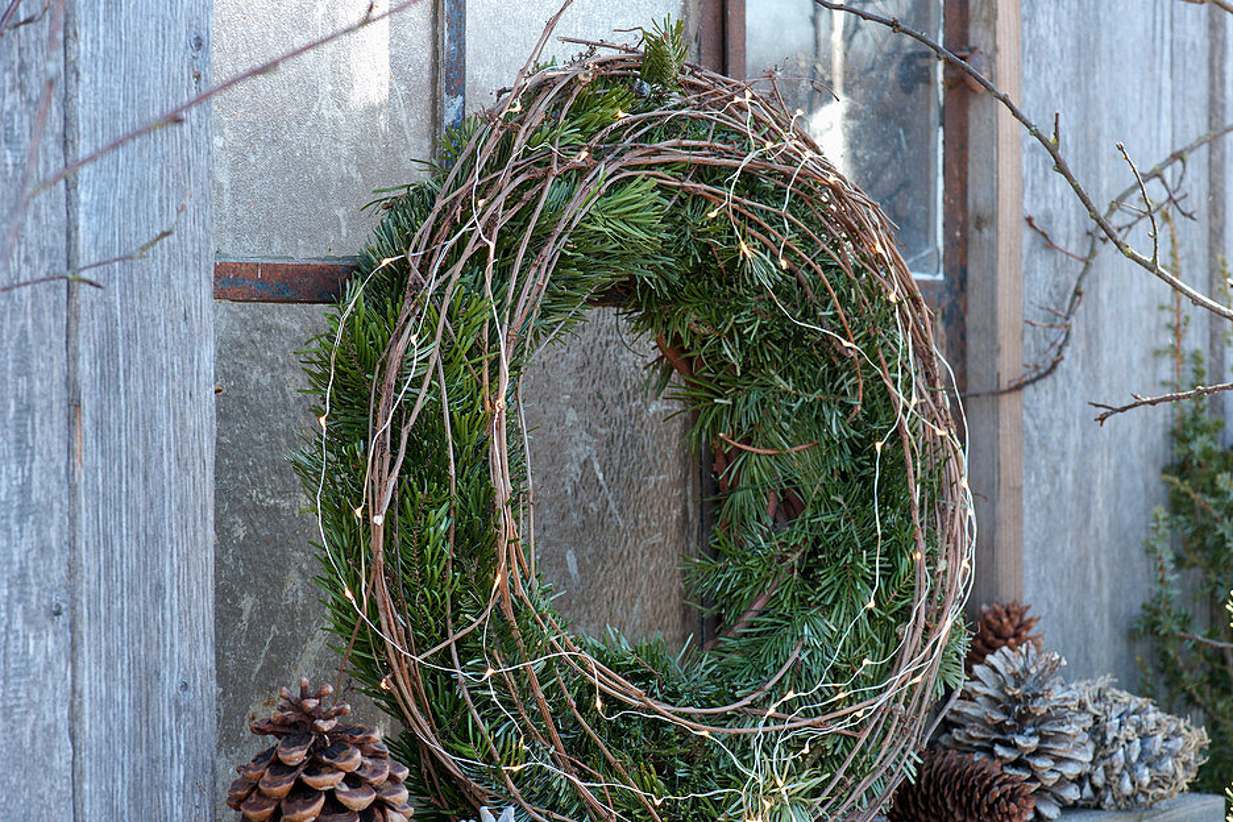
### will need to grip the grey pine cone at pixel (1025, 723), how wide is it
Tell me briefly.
Best guess: 87mm.

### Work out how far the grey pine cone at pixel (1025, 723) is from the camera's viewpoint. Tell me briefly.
1326mm or so.

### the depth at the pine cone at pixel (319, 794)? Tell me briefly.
The pine cone at pixel (319, 794) sits about 1010mm away.

